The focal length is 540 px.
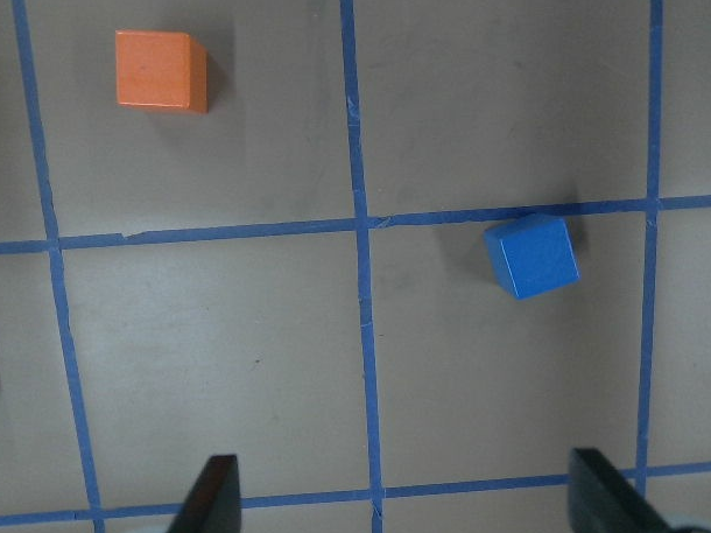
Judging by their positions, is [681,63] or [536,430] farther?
[536,430]

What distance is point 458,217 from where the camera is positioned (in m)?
0.44

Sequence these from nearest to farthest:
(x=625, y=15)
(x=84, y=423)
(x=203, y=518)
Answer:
(x=203, y=518) → (x=625, y=15) → (x=84, y=423)

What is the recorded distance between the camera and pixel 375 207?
43.4 cm

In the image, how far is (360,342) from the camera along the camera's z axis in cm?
45.3

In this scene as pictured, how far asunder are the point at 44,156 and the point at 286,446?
0.995 feet

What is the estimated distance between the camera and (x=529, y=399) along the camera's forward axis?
0.47m

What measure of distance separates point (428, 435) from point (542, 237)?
7.80 inches

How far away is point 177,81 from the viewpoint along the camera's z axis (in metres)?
0.37

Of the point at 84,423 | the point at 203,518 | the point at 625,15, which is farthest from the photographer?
the point at 84,423

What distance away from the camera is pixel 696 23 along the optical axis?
0.41 metres

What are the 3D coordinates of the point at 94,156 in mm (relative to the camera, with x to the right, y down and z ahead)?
(-202, -85, 422)

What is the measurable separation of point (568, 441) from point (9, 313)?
0.48 meters

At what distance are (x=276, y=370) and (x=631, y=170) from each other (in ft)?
1.09

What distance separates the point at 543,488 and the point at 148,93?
454 mm

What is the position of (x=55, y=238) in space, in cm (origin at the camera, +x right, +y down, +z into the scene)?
(-23.8, -2.2, 43.1)

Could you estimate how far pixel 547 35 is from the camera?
0.41 m

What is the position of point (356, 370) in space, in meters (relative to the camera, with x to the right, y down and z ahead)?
(0.000, 0.087, 0.457)

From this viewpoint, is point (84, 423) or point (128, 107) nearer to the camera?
point (128, 107)

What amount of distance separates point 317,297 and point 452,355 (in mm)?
124

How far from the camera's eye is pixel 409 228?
437 millimetres

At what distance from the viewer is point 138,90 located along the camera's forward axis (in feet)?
1.21
